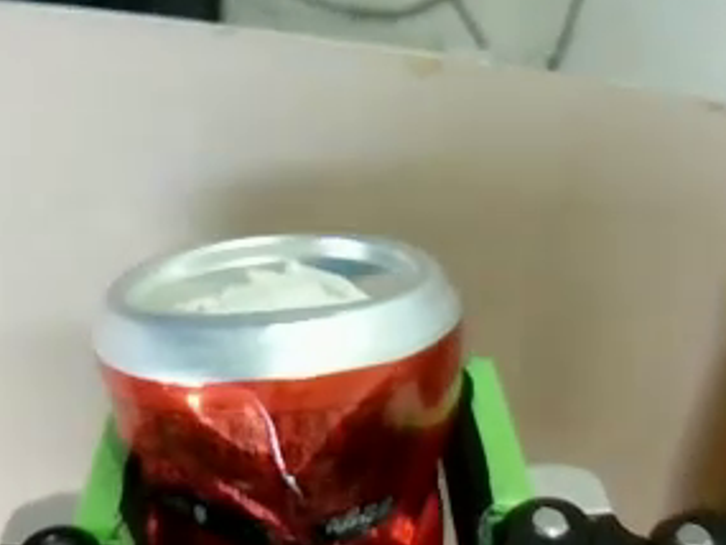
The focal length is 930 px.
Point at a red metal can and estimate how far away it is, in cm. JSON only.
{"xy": [284, 370], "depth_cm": 11.4}
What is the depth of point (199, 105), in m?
0.17
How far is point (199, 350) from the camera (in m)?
0.12
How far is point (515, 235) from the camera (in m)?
0.17
